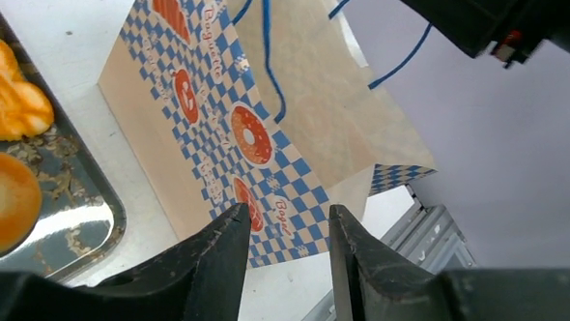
Q1. If the hand sits mid-frame, which side of it, right or left, has less room to spare because of the orange pastry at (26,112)?
A1. left

Q2. Always grabbing the leftmost remaining item in view, which of the donut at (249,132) or the orange pastry gets picked second?
A2. the donut

